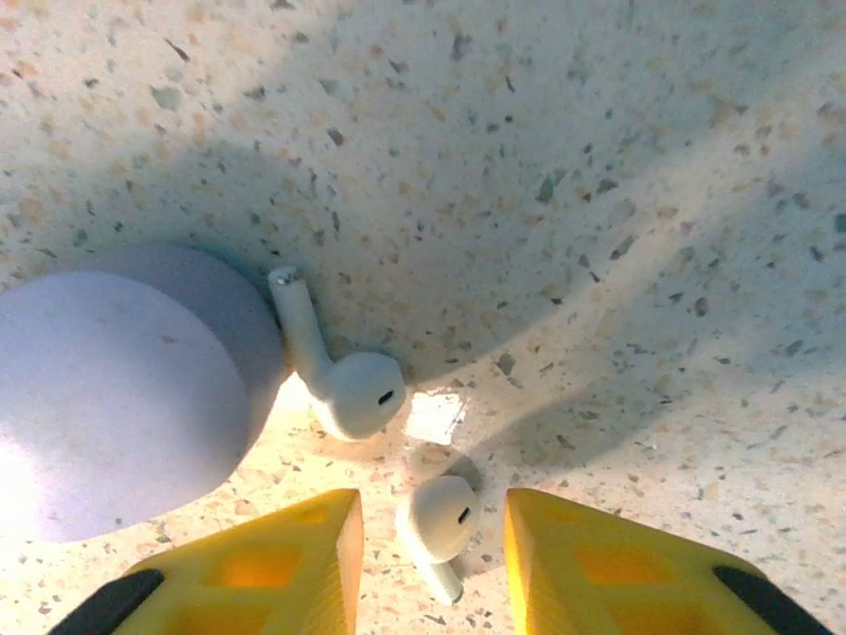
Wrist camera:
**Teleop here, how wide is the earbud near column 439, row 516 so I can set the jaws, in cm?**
The real-world width of the earbud near column 439, row 516 is close to 1.4 cm.

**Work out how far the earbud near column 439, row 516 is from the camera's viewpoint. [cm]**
From the lens, the earbud near column 439, row 516 is about 9.8 cm away.

